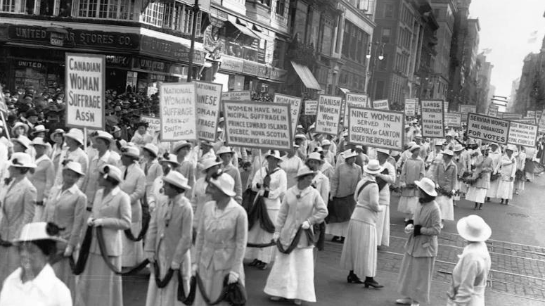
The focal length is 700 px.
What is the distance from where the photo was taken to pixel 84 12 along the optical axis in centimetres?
3162

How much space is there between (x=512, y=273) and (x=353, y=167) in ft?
11.2

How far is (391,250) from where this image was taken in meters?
13.6

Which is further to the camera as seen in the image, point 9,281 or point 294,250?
point 294,250

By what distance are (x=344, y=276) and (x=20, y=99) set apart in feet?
32.8

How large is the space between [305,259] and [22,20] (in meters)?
27.2

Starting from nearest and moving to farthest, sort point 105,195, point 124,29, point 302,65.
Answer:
point 105,195
point 124,29
point 302,65

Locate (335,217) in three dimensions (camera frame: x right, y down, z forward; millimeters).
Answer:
(1169, 1181, 12986)

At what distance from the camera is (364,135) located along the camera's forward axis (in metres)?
13.5

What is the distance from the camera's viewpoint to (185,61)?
3496cm

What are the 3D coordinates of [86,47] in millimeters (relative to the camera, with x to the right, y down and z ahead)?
(-8299, -4715, 31431)

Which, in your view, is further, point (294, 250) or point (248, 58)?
point (248, 58)

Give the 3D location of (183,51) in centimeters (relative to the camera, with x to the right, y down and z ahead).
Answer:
(-433, -495, 3434)

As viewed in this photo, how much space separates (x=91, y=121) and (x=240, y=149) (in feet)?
38.5

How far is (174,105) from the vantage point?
35.1 ft

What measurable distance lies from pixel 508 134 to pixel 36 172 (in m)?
13.7

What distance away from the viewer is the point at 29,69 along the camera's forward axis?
3206cm

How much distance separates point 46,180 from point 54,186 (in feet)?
1.89

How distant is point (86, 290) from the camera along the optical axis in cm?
737

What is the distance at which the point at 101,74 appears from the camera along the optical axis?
30.6ft

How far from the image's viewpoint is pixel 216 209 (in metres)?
7.15

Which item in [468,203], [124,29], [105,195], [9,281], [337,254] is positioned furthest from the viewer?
[124,29]

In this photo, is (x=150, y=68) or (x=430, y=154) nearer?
(x=430, y=154)
